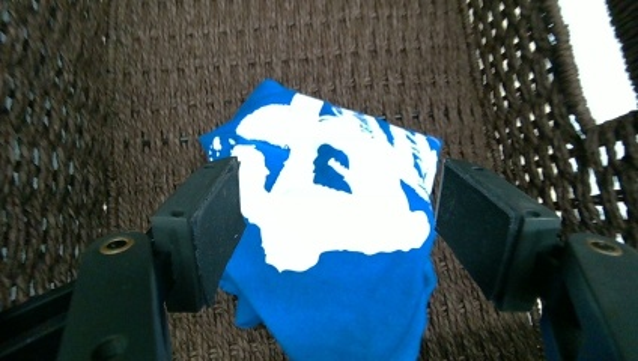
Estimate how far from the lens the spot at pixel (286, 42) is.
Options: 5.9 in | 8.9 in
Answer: 8.9 in
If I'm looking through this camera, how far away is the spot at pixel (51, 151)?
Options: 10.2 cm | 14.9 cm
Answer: 14.9 cm
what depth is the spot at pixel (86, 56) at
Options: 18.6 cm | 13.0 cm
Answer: 18.6 cm
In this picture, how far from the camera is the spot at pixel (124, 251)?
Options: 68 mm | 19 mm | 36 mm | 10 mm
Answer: 68 mm
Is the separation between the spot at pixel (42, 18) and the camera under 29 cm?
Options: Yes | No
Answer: Yes
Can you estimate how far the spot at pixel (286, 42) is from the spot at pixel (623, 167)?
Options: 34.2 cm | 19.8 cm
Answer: 19.8 cm
